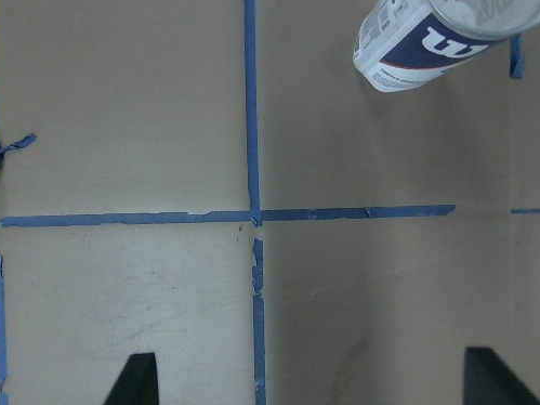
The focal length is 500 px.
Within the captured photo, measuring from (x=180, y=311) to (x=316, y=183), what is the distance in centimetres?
17.4

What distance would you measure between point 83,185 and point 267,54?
0.683 feet

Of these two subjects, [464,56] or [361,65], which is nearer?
[464,56]

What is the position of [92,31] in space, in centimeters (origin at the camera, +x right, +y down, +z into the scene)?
(-16.2, -15.6, 45.1)

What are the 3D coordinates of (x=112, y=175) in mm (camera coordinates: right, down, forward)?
(-146, -25, 462)

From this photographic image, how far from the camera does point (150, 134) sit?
459 millimetres

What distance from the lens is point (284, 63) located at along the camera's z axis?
45.5 centimetres

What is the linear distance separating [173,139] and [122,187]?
2.57 inches

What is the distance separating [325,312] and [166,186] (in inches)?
7.43

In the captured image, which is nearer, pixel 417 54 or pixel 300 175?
pixel 417 54

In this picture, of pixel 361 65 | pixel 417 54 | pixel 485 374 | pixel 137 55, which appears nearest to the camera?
pixel 485 374

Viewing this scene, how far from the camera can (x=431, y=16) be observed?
26.0 cm

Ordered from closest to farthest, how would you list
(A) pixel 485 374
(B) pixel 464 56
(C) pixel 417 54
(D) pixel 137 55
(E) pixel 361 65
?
(A) pixel 485 374 → (B) pixel 464 56 → (C) pixel 417 54 → (E) pixel 361 65 → (D) pixel 137 55

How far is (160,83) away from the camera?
456 millimetres

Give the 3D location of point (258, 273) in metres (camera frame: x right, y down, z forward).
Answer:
(-0.011, 0.066, 0.470)

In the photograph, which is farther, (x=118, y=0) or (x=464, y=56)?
(x=118, y=0)

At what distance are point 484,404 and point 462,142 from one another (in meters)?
0.366

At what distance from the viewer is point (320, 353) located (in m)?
0.476

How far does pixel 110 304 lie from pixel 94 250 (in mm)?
53

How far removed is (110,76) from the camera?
45.5 centimetres

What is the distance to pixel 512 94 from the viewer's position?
0.459 metres

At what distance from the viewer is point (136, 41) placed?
17.81 inches

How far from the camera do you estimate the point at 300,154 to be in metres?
0.462
